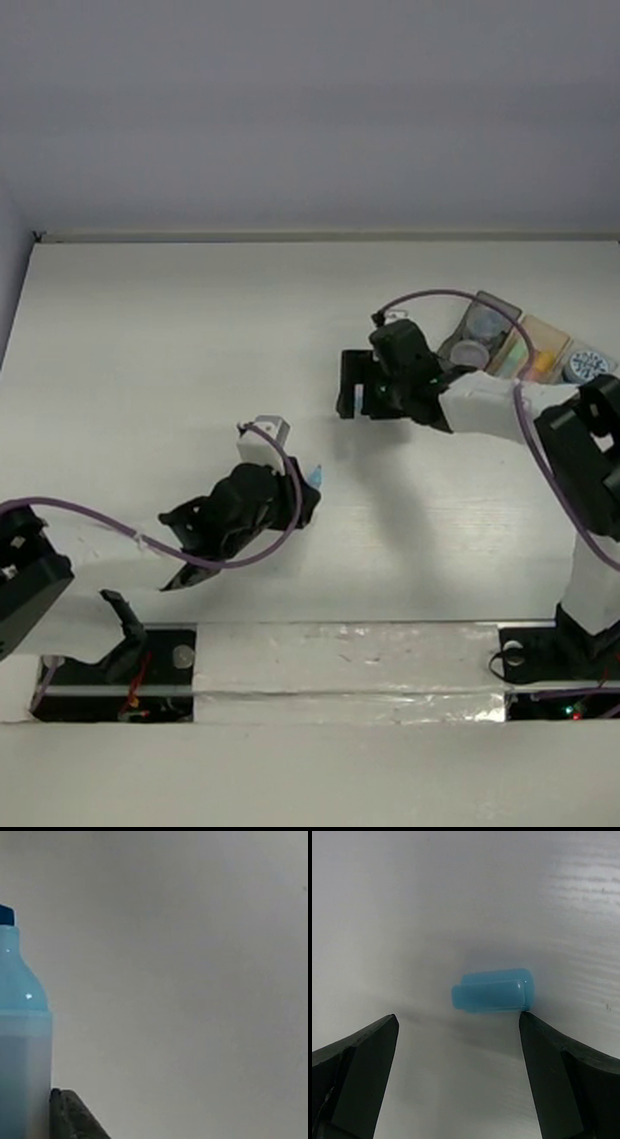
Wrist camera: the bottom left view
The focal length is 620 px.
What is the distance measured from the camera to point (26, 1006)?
0.140 metres

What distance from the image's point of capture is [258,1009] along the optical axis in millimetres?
243

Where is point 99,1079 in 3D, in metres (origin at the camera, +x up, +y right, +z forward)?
(-0.030, -0.017, 0.195)

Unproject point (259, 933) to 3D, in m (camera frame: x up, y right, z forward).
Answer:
(0.019, 0.038, 0.249)

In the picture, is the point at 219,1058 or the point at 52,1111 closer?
the point at 52,1111

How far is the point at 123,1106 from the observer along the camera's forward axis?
0.199 m

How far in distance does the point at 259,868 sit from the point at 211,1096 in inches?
3.59

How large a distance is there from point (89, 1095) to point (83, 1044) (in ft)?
0.052

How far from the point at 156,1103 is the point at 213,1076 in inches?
1.05

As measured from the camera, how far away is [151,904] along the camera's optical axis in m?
0.219

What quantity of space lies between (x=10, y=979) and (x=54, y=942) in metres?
0.053

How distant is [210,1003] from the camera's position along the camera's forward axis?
0.750ft

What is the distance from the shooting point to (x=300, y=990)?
10.16 inches

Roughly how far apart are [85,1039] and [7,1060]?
59 millimetres

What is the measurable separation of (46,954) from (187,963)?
0.184ft

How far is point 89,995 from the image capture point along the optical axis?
0.649 feet

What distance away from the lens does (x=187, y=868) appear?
0.761 feet

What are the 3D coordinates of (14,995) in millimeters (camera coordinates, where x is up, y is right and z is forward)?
(-2, -32, 140)

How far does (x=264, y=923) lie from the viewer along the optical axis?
25.1cm

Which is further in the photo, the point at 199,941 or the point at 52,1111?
the point at 199,941
